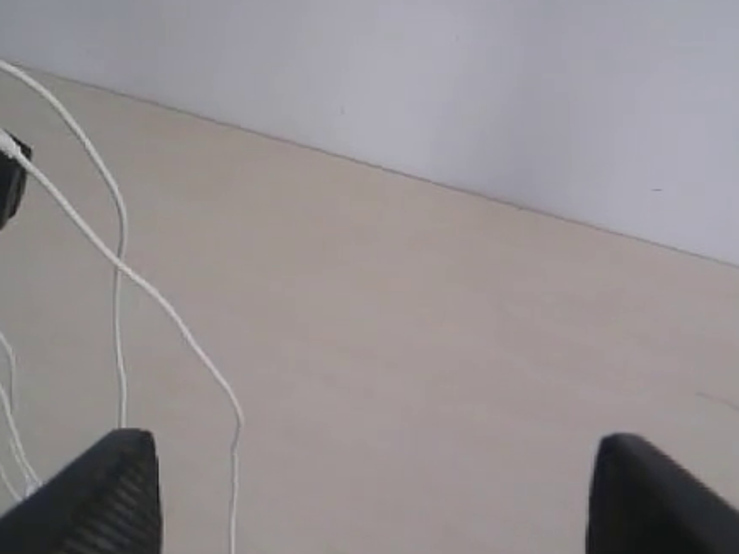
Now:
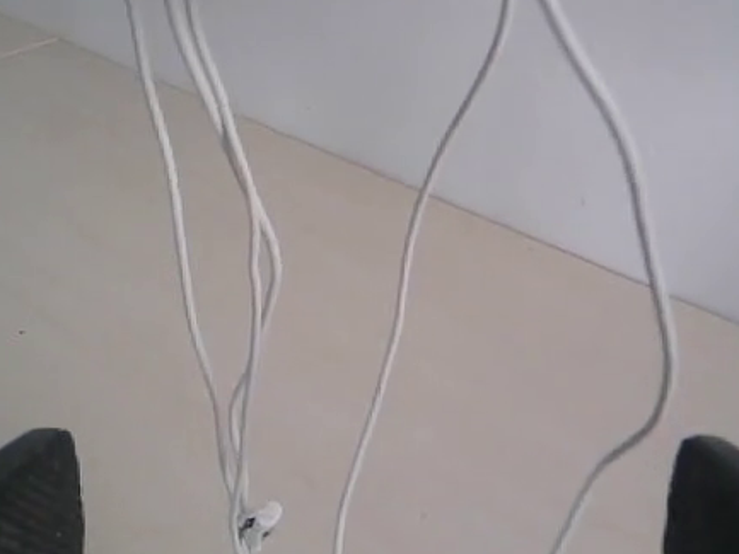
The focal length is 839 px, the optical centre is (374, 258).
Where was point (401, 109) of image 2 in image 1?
[180, 44]
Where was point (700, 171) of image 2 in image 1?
[430, 70]
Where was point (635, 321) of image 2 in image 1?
[397, 203]
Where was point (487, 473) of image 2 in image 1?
[274, 332]
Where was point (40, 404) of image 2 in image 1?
out of view
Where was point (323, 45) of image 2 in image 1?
out of view
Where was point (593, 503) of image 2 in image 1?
[360, 341]
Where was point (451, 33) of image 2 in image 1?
out of view
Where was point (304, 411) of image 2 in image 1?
[113, 308]
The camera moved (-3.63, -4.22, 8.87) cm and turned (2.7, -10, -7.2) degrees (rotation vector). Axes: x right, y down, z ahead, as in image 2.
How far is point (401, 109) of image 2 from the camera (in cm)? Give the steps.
Match in image 1: (180, 44)
Lens distortion: small
Corrected for the turn = (180, 44) rotated by (-2.7, 10, 7.2) degrees = (355, 77)
Shift in x = 355 - 401 = -46 px
Pixels from centre = 355 - 374 = -19 px
Depth = (focal length * move right - pixels from centre * move ahead) / shift = (839 * (-3.63) - (-19) * 8.87) / (-46) = (-3045.57 - (-168.53)) / (-46) = -2877.04 / (-46) = 62.5 cm
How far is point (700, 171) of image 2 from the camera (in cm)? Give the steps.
Match in image 1: (430, 70)
Lens distortion: small
Corrected for the turn = (430, 70) rotated by (-2.7, 10, 7.2) degrees = (600, 124)
Shift in x = 600 - 700 = -100 px
Pixels from centre = 600 - 374 = 226 px
Depth = (focal length * move right - pixels from centre * move ahead) / shift = (839 * (-3.63) - 226 * 8.87) / (-100) = (-3045.57 - 2004.62) / (-100) = -5050.19 / (-100) = 50.5 cm
